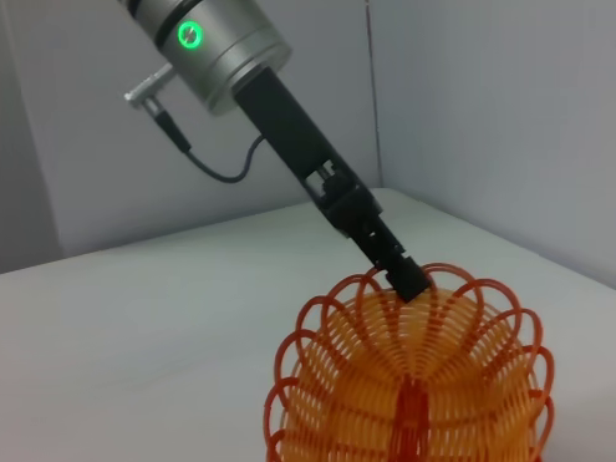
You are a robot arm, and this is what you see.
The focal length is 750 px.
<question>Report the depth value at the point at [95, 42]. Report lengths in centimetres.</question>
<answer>About 79.0 centimetres.</answer>
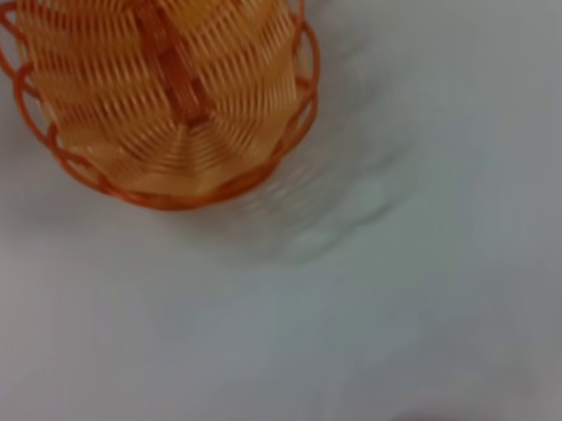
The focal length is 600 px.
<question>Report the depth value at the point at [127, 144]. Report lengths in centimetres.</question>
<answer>About 26.0 centimetres.</answer>
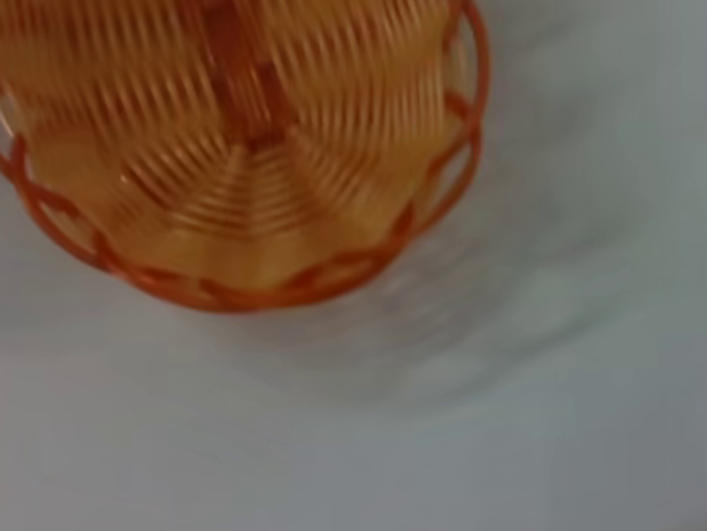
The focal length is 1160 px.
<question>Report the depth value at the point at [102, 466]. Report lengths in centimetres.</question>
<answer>About 27.7 centimetres.</answer>
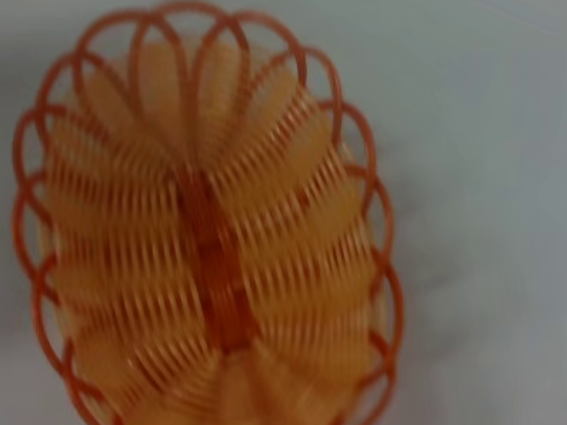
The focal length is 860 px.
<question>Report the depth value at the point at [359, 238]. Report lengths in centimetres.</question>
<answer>About 30.6 centimetres.</answer>
